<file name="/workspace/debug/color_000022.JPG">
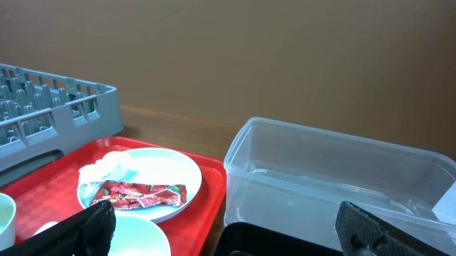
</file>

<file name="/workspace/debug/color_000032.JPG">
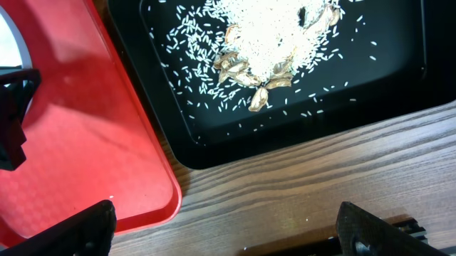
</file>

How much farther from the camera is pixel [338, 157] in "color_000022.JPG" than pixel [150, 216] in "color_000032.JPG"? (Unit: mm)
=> 105
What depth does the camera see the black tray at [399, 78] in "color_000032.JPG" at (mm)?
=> 224
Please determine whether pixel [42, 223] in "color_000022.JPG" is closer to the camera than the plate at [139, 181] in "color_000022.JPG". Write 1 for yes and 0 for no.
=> 1
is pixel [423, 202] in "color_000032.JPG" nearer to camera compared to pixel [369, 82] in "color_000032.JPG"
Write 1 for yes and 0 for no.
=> 0
